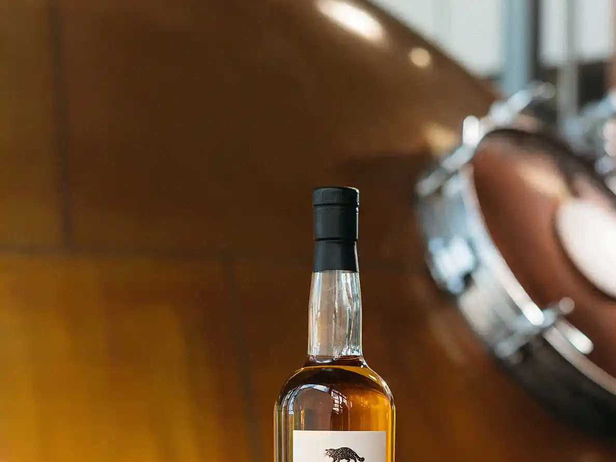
How big is the black bottle cap @ column 335, row 228 along its longest side?
It's 5.2 cm long.
For a 1 cm opening, is the black bottle cap @ column 335, row 228 narrow enough? (yes/no)
No
the depth at the black bottle cap @ column 335, row 228?
It's 119.5 cm away.
